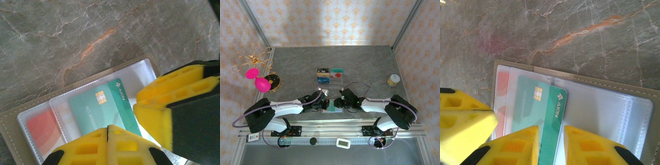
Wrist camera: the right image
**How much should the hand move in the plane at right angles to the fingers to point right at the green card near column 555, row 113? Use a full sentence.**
Centering the claw on the green card near column 555, row 113 means moving it 0.3 cm to the right and 0.3 cm up.

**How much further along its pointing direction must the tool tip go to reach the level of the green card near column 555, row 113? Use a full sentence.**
In the pointing direction, the distance still to close between the jaws and the green card near column 555, row 113 is 1.5 cm.

